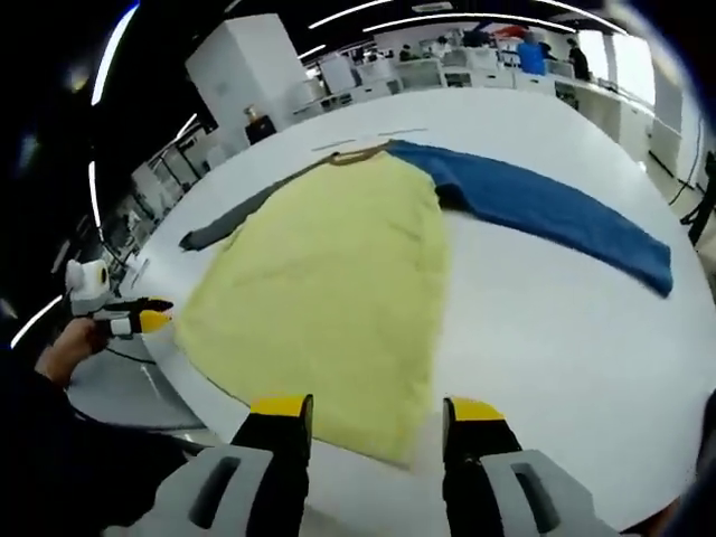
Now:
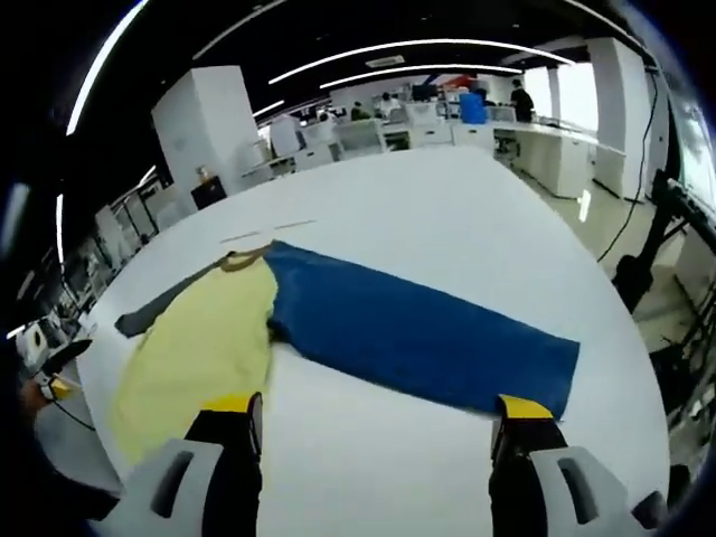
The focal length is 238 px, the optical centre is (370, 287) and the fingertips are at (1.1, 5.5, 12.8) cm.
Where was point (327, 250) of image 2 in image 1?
[458, 149]
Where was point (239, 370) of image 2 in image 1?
[404, 235]
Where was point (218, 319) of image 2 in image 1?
[349, 198]
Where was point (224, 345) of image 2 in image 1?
[368, 217]
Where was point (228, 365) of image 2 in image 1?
[386, 234]
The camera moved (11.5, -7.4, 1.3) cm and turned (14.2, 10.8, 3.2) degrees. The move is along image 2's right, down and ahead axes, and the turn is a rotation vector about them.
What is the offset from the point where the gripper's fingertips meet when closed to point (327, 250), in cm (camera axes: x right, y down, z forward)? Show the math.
In image 1: (458, 149)
Lens distortion: too large to triangulate
Depth ≈ 35.2 cm
Right of the camera ≈ -6.5 cm
Down from the camera ≈ -5.6 cm
Offset = (right, down, depth) - fingertips = (-6.5, -5.6, 35.2) - (1.1, 5.5, 12.8) = (-7.6, -11.1, 22.4) cm
Between the fingers? no
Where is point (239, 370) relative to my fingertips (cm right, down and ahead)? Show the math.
In image 1: (404, 235)
Lens distortion: too large to triangulate
Depth ≈ 19.5 cm
Right of the camera ≈ -12.6 cm
Down from the camera ≈ 8.1 cm
Offset = (right, down, depth) - fingertips = (-12.6, 8.1, 19.5) - (1.1, 5.5, 12.8) = (-13.7, 2.6, 6.7) cm
Between the fingers? no
